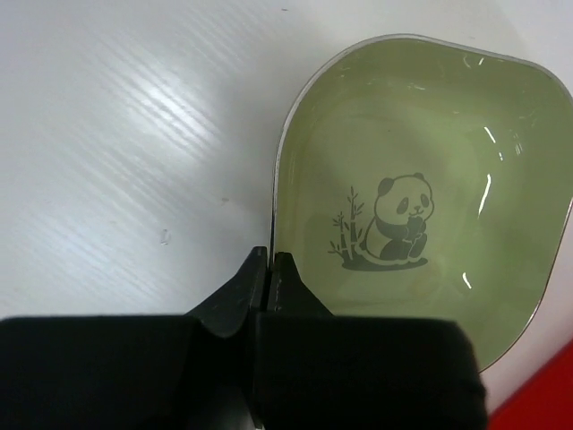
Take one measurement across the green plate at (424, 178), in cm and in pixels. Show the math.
Physical size ≈ 14.0 cm
Opposite edges: (281, 144), (561, 233)
Size in the image = √((561 − 281)² + (233 − 144)²) = 294 px
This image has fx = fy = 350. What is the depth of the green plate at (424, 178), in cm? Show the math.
Depth = focal length × physical size / size in the image = 350 × 14.0 / 294 = 16.7 cm
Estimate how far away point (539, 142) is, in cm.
16.4
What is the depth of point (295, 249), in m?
0.170
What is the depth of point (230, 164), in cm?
16.1
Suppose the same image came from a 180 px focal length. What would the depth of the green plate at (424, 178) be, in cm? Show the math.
Depth = focal length × physical size / size in the image = 180 × 14.0 / 294 = 8.6 cm
